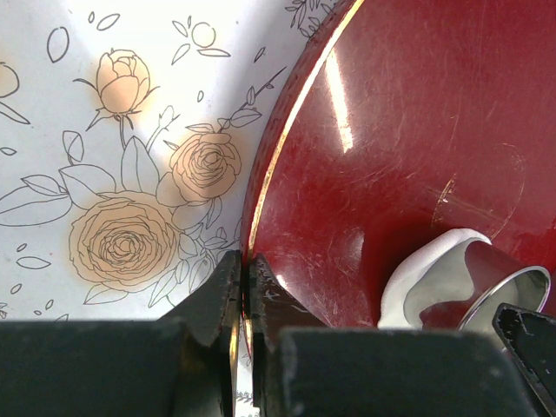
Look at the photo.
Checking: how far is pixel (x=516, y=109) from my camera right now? About 19.2 cm from the camera.
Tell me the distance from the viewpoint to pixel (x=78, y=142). 11.2 cm from the camera.
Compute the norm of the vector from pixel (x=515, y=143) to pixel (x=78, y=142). Around 20.9 cm.
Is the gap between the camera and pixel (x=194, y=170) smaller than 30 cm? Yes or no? yes
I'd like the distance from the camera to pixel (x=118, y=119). Maybe 11.5 cm.
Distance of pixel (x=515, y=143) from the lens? It's 20.5 cm away.
